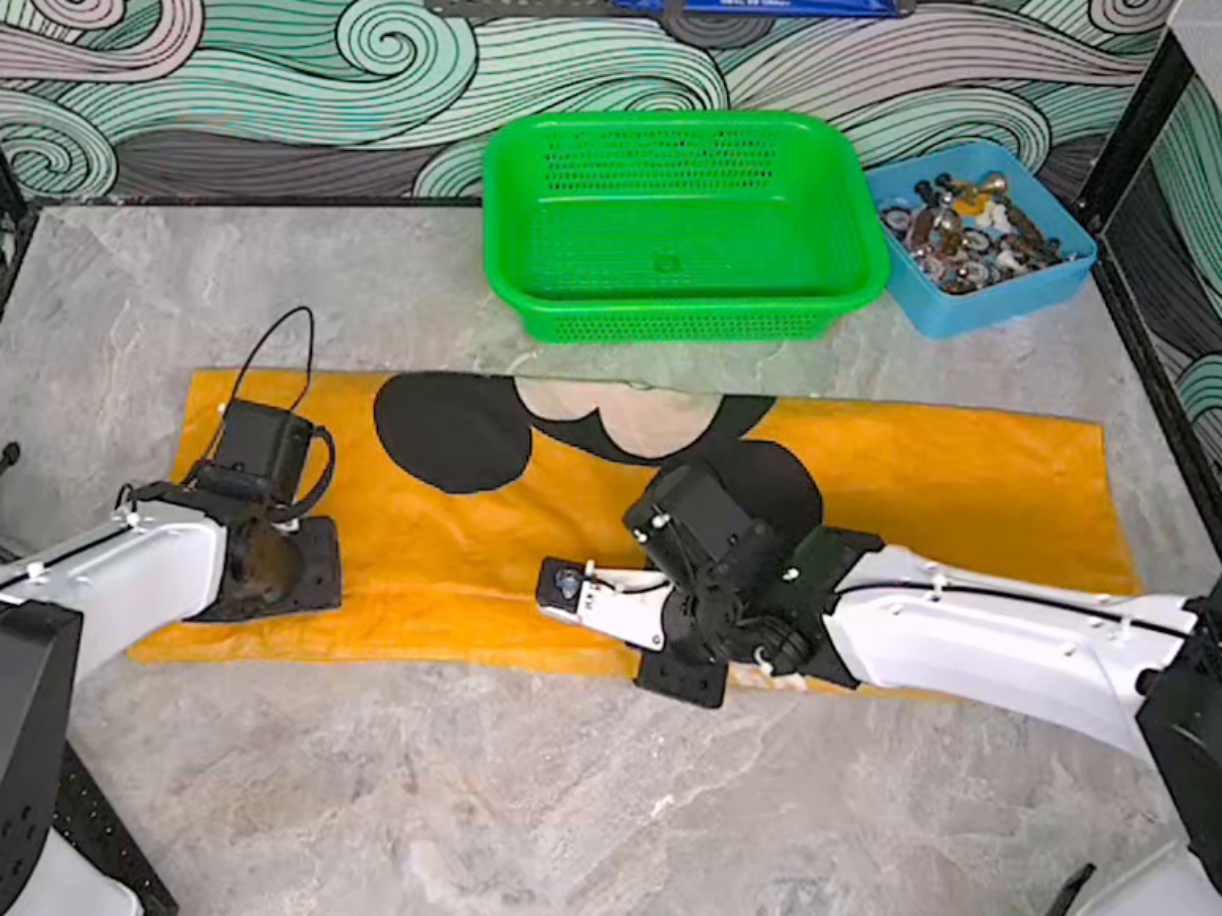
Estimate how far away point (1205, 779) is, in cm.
44.7
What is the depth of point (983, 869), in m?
0.813
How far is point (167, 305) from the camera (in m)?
1.150
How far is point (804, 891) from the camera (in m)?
0.804
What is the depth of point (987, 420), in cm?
105.6
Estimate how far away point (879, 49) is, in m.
1.137
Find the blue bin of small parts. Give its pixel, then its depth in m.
(975, 237), 1.199 m
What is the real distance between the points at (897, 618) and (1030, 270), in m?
0.689
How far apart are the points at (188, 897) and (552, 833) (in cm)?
26.0
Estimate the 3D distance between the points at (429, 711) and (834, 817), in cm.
30.9
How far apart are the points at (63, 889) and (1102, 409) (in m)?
0.948
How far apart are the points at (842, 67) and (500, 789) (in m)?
0.756
